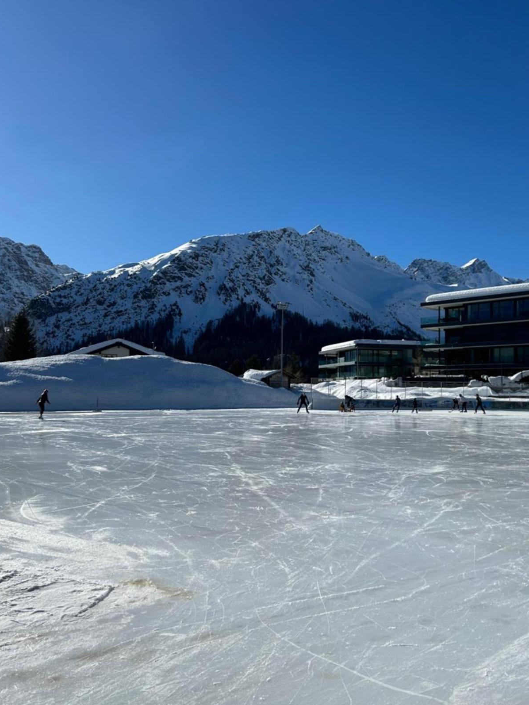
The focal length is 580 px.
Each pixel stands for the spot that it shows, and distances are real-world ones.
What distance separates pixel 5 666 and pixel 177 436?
47.9 ft

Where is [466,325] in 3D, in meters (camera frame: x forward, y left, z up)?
(62.43, -21.57, 2.88)

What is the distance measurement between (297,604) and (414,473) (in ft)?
22.2

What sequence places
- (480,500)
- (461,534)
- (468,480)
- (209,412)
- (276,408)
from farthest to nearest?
(276,408) → (209,412) → (468,480) → (480,500) → (461,534)

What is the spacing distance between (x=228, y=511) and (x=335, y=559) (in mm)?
2238

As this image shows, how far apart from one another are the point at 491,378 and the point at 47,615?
4874cm

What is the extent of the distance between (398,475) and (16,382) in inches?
1234

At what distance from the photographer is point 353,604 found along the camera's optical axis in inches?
156

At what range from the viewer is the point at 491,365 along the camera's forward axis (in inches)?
2296

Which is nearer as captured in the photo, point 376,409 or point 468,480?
point 468,480

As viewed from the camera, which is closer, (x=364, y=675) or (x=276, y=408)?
(x=364, y=675)

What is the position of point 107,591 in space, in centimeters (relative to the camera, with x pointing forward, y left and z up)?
(416, 112, -171)

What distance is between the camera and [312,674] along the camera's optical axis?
9.76 ft

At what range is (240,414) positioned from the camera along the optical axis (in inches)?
1255

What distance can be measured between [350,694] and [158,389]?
37718 millimetres

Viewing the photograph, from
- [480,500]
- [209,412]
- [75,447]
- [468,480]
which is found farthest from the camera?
[209,412]

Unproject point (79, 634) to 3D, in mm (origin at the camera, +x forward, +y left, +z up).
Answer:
(3424, 1082, -1651)

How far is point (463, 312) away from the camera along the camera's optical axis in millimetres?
63488

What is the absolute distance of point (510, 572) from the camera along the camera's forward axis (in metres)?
4.71

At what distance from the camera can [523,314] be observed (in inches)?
2292

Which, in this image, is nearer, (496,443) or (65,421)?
(496,443)

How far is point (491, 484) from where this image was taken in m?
9.05

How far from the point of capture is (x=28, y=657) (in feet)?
10.2
